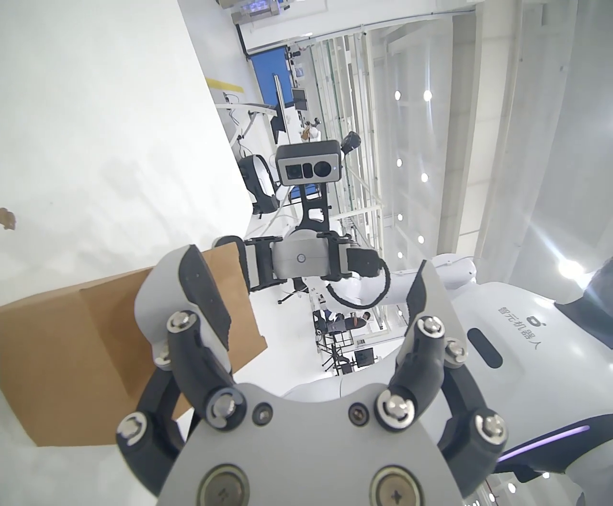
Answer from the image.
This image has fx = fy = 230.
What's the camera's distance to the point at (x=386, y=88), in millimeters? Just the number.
5351
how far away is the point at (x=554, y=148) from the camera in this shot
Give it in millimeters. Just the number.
3163
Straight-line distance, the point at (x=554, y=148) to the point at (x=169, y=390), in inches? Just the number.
202.0
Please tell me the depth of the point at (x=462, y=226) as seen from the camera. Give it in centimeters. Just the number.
504.2
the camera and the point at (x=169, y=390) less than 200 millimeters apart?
yes
